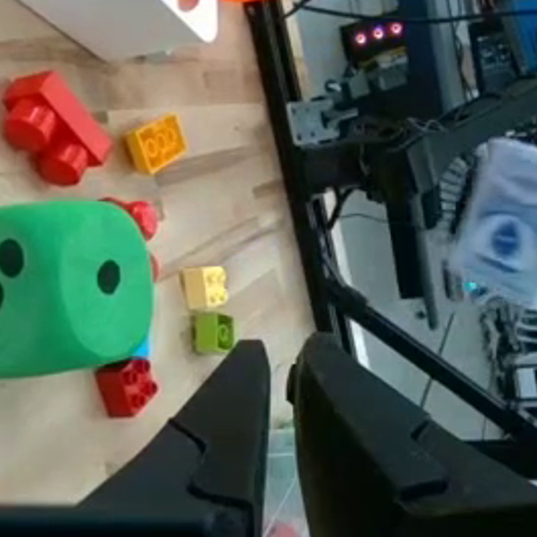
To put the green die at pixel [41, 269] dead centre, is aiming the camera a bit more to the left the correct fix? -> yes
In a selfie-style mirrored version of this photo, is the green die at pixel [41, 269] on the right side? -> yes
